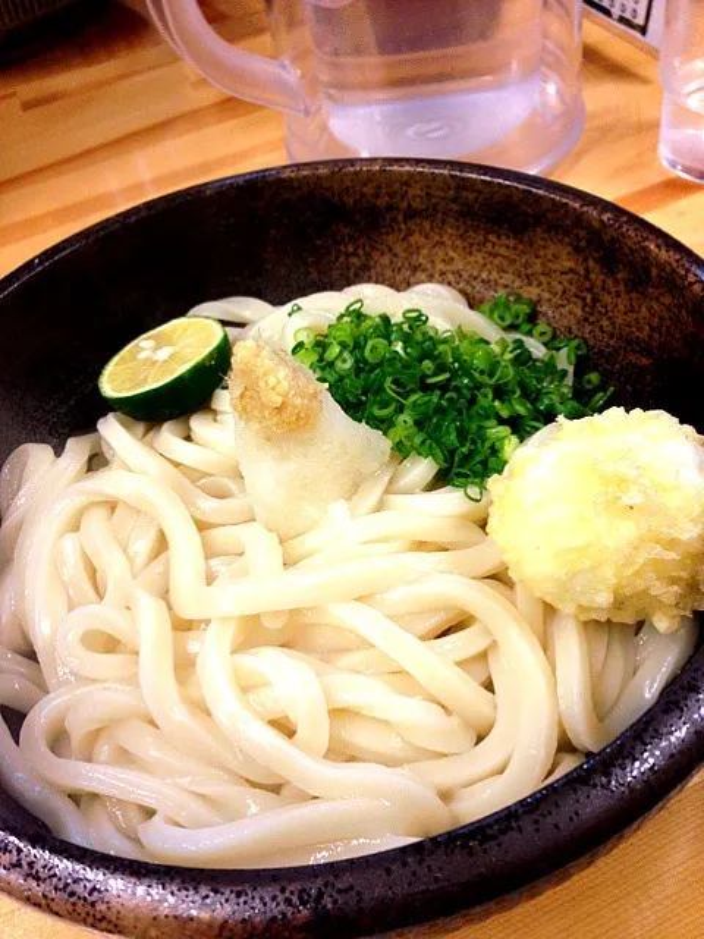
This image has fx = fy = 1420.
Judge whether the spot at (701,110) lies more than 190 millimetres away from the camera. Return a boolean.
true

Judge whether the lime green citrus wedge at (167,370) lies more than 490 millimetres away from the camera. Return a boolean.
false

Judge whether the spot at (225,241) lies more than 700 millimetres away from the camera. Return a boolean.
false

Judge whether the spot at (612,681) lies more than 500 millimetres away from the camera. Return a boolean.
false

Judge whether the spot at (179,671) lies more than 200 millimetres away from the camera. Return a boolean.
true

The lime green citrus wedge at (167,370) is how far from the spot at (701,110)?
around 7.8 inches

